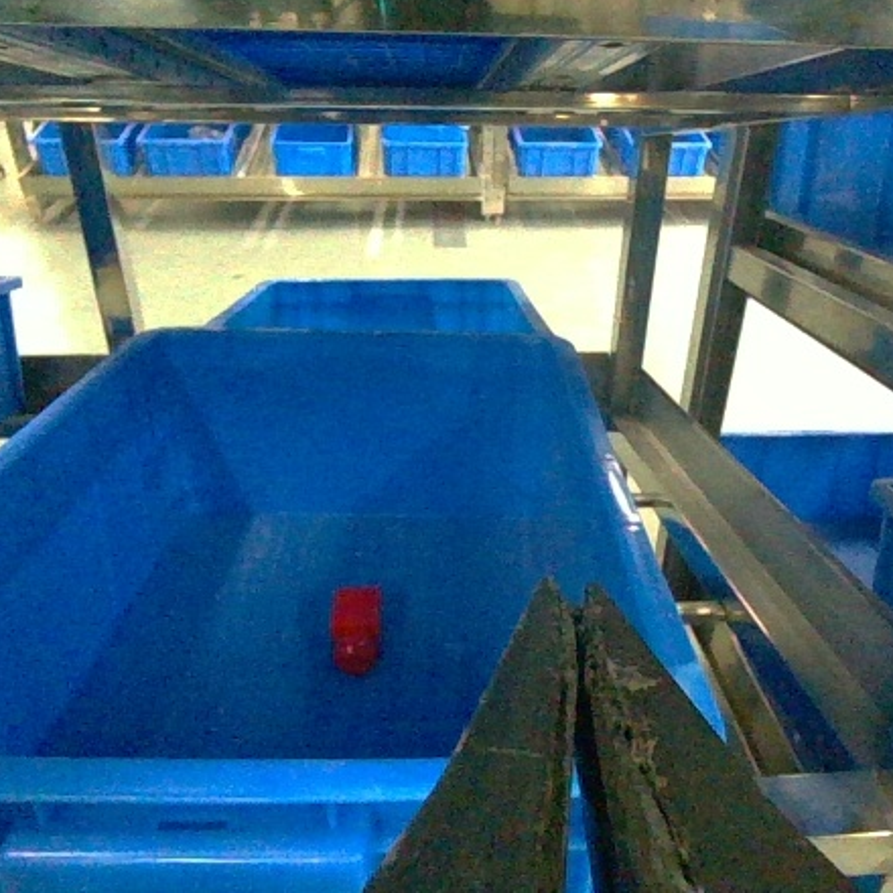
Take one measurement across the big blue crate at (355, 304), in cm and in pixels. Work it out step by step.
Real span ~ 32.3 cm
Edges: (236, 303), (533, 307)
Span in pixels = sqrt((533 - 236)**2 + (307 - 303)**2) = 297 px
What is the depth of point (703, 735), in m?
0.07
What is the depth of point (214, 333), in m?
0.62
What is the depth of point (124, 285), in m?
0.99
